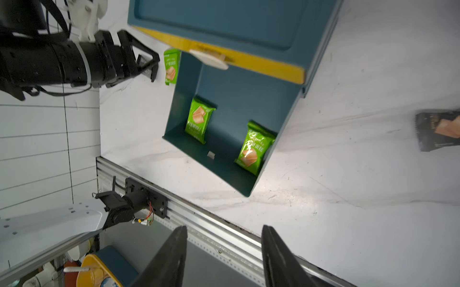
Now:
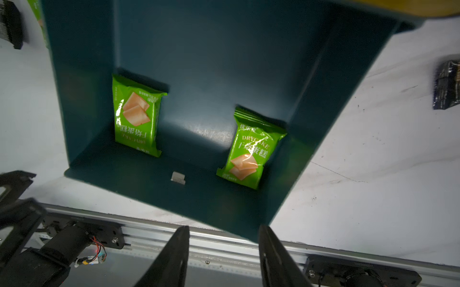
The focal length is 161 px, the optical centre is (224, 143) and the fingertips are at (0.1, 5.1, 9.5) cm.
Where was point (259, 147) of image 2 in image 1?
[259, 145]
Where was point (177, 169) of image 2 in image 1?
[212, 151]
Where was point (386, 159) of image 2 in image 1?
[380, 189]
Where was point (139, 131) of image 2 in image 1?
[197, 127]
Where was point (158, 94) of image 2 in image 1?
[211, 108]
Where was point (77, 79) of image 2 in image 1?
[179, 97]
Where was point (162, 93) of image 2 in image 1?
[213, 108]
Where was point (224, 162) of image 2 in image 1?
[239, 153]
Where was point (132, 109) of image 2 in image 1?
[197, 114]
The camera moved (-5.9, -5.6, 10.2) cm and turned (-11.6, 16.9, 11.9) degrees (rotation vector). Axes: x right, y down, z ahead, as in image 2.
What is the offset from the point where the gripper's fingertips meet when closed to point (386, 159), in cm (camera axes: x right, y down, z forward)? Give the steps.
Same point in image 1: (380, 189)
Lens distortion: small
With the camera's turn undone = (380, 189) rotated by (11.6, -16.9, -11.9) degrees = (307, 128)
Disparity in x = 307 - 386 = -79 px
Pixels from centre = 307 - 224 = 83 px
Depth = (focal length · move right - pixels from centre · move ahead) / disparity = (161 · (-5.9) - 83 · 10.2) / (-79) = (-949.9 - 846.6) / (-79) = -1796.5 / (-79) = 22.7 cm
Right of the camera ≈ 22.9 cm
Down from the camera ≈ 2.1 cm
Offset = (right, down, depth) - fingertips = (22.9, 2.1, 22.7) - (0.1, 5.1, 9.5) = (22.8, -3.0, 13.2) cm
Between the fingers? no
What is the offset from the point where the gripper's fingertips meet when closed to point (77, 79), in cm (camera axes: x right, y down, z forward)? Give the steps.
Same point in image 1: (179, 97)
Lens distortion: small, but non-square pixels can throw off triangulation
Depth ≈ 14.5 cm
Right of the camera ≈ -13.3 cm
Down from the camera ≈ -5.4 cm
Offset = (right, down, depth) - fingertips = (-13.3, -5.4, 14.5) - (0.1, 5.1, 9.5) = (-13.4, -10.5, 5.0) cm
Between the fingers? no
